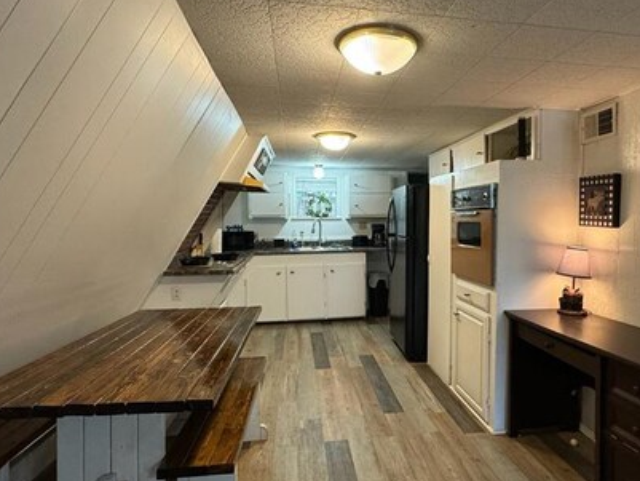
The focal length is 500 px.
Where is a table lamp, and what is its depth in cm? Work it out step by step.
Position in the image: (573, 272)
Opposite edges: (572, 314), (575, 246)
Apparent size = sqrt((575 - 572)^2 + (314 - 246)^2) = 68 px
Actual size ≈ 38.7 cm
Depth = focal length * actual size / apparent size = 500 * 38.7 / 68 = 284.6 cm
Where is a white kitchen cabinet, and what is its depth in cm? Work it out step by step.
Position in the image: (439, 277)
Opposite edges: (444, 382), (449, 155)
Apparent size = sqrt((449 - 444)^2 + (382 - 155)^2) = 227 px
Actual size ≈ 175.7 cm
Depth = focal length * actual size / apparent size = 500 * 175.7 / 227 = 387.0 cm
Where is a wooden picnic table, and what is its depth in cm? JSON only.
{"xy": [117, 438], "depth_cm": 192.1}
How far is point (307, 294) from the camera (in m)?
5.597
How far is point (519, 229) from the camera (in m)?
3.041
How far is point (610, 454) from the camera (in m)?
2.189
